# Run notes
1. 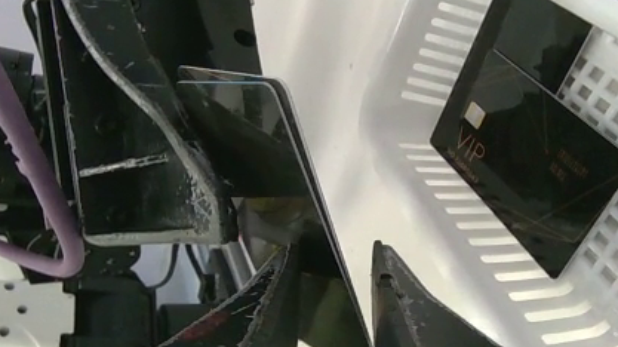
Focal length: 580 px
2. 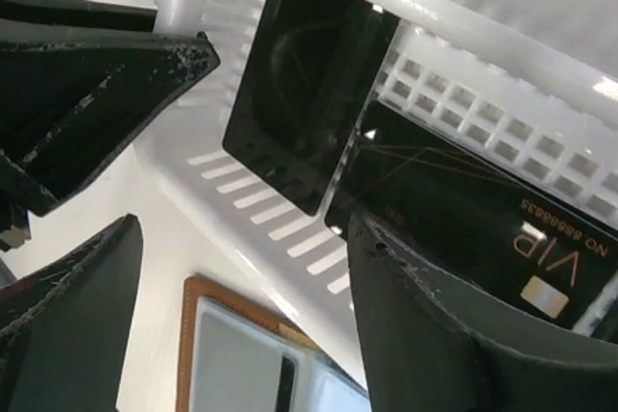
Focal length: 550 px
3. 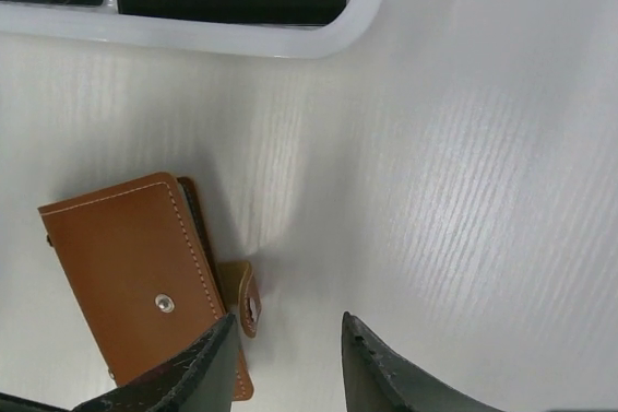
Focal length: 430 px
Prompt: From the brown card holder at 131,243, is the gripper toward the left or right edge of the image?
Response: Right

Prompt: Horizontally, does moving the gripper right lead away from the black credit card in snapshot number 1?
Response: No

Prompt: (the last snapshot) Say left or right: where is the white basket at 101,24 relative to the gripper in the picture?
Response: Left

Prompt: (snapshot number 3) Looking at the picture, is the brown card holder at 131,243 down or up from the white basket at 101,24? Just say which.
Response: Down

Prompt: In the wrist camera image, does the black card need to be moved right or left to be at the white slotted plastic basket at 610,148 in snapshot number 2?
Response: Right

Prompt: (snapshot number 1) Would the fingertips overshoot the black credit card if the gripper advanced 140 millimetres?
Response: Yes

